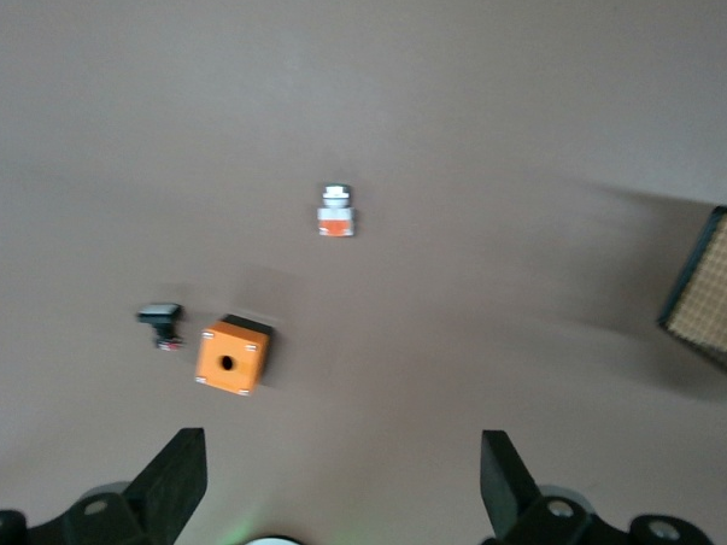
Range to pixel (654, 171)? 21.1 in
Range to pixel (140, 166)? 24.4 in
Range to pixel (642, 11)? 19.8 in
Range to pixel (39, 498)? 30.4 in
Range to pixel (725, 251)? 20.0 in
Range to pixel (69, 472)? 29.6 in
